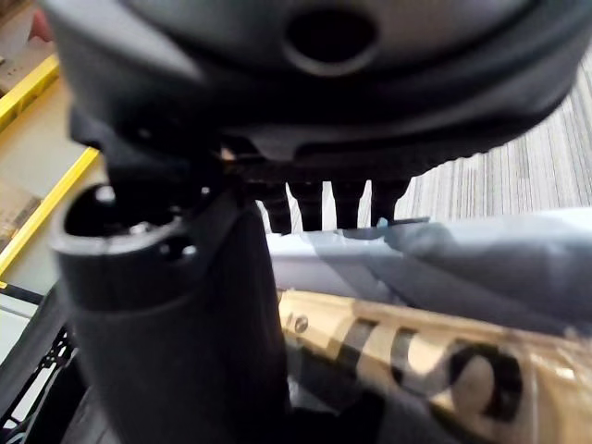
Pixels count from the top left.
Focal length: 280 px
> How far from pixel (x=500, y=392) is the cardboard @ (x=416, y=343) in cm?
about 2.4 centimetres
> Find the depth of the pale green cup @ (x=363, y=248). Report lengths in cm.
no pale green cup in this image
